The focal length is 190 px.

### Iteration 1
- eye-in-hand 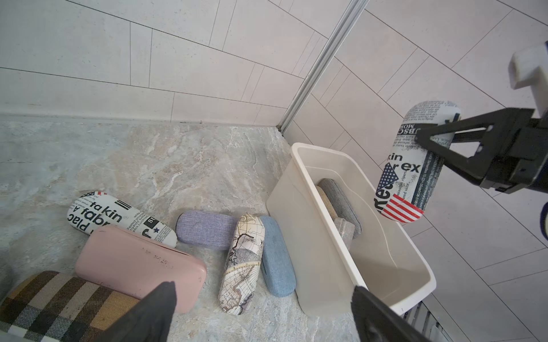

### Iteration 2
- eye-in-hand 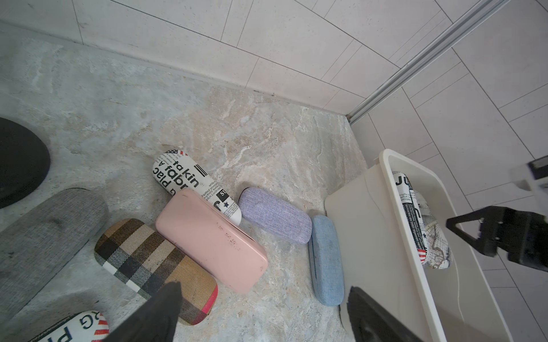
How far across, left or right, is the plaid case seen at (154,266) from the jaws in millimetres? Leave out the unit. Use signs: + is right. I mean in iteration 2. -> -136
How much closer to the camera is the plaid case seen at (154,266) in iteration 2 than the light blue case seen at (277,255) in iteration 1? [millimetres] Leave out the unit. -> 163
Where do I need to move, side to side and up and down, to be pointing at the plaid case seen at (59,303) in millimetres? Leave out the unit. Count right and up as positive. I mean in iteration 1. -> (-242, -132)
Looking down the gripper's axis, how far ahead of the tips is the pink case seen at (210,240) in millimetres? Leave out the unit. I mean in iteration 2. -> 138
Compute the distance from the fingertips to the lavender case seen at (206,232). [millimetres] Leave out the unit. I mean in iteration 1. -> 291
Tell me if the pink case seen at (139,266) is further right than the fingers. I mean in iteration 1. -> No.
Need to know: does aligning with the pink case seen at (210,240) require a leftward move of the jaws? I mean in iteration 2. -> Yes.
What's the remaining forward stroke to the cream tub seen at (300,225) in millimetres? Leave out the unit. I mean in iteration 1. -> 243
